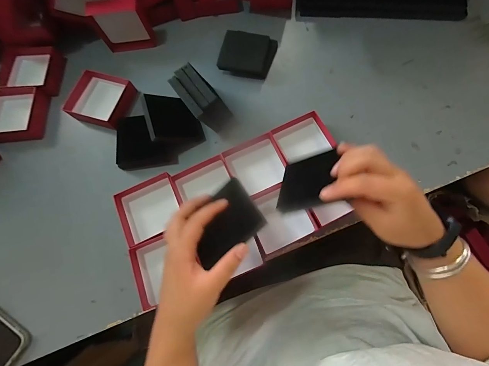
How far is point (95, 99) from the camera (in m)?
0.47
